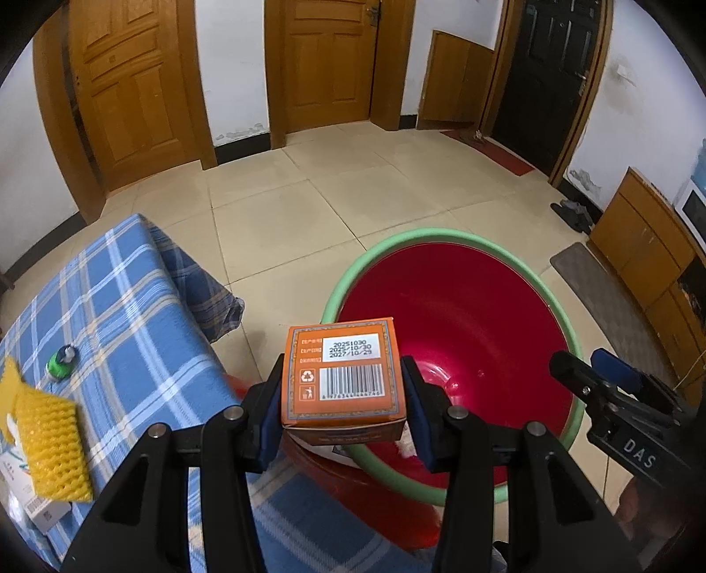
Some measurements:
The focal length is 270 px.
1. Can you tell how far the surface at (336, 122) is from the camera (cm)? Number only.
177.8
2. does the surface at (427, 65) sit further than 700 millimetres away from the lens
Yes.
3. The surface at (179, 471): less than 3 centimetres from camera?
No.
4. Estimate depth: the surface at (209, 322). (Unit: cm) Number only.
42.8
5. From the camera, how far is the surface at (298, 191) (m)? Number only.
1.202
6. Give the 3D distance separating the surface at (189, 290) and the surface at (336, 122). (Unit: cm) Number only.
191.1
